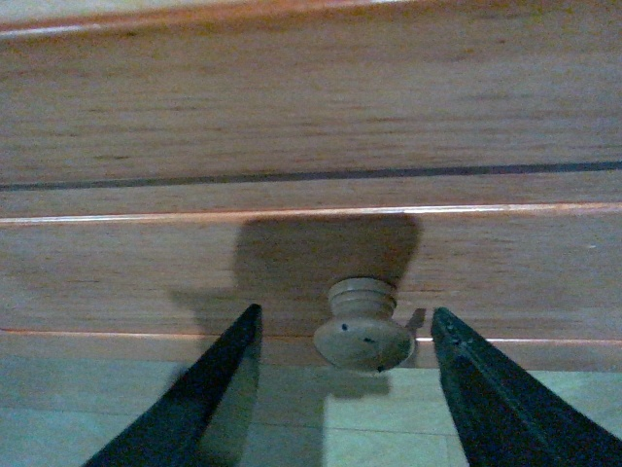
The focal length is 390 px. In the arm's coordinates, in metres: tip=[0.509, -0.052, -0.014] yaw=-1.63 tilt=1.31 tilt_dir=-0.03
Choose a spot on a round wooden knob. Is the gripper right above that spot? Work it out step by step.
Round wooden knob: pixel (364, 329)
Where the gripper would land: (344, 320)
Error right in the picture: about 0.005 m
Error up in the picture: about -0.009 m
Picture right, in the arm's axes = (cos(yaw), sin(yaw)) = (cos(-1.63), sin(-1.63)) = (-0.059, -0.998)
Picture up, in the arm's axes = (-sin(yaw), cos(yaw)) = (0.998, -0.059)
Move = error right * picture right + error up * picture up = 0.005 * (-0.059, -0.998) + (-0.009) * (0.998, -0.059) = (-0.009, -0.004) m
New position = tip + move = (0.509, -0.052) + (-0.009, -0.004) = (0.500, -0.056) m
Length of the move = sqrt((-0.009)^2 + (-0.004)^2) = 0.010 m
Lined up (within 0.02 m)? 0.010 < 0.02, so yes
